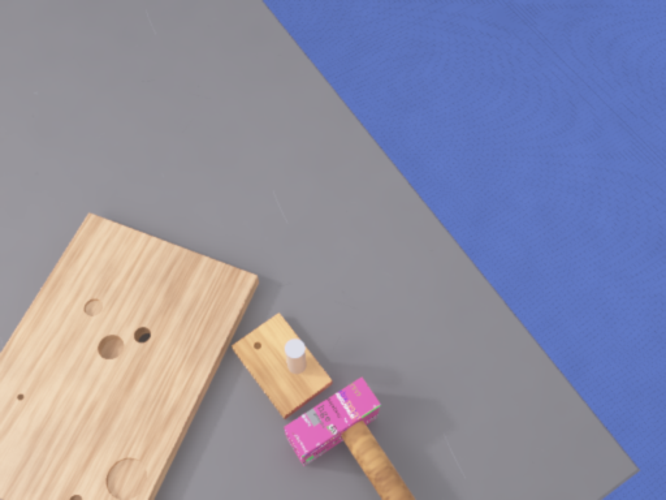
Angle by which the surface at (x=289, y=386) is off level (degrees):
0
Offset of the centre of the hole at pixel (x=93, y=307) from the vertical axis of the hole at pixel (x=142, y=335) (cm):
4.5
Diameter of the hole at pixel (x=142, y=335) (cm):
1.3
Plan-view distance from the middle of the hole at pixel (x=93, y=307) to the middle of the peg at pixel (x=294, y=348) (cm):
16.0
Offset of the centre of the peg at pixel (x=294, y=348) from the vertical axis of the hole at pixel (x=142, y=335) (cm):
11.7
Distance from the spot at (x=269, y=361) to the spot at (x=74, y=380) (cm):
14.0
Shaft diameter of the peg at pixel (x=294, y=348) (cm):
1.4
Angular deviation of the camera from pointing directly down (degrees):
26
